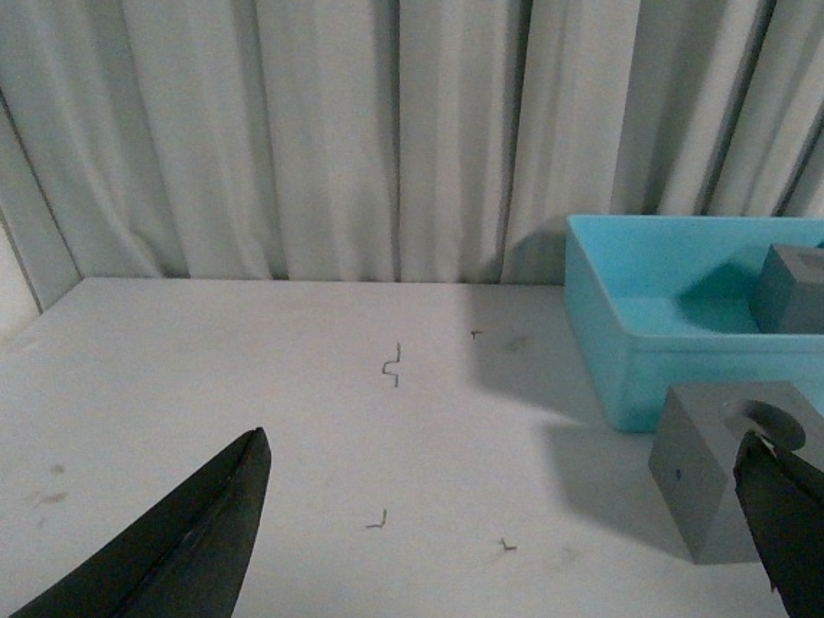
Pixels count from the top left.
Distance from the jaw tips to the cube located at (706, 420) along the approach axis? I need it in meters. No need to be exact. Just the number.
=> 0.21
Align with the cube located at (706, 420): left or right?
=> right
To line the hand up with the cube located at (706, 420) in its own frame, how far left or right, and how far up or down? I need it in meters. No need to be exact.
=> right by 0.17 / down by 0.18
